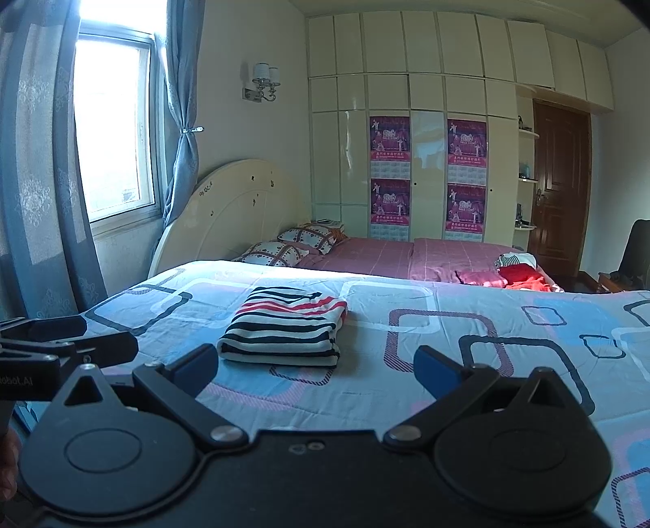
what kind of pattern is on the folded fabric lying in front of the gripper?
it has dark and white stripes with a few red ones.

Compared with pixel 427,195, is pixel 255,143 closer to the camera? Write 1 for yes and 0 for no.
1

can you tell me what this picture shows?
it's a bedroom seen from behind a black gripper, with a folded striped cloth on a patterned bedcover, a window with blue curtains and tall cream cabinets at the back.

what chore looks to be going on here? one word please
folding

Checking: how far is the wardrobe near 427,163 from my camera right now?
2.71 meters.

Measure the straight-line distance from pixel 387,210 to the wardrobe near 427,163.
0.65 meters.

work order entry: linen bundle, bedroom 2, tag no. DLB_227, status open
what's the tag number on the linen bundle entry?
the tag number is DLB_227.

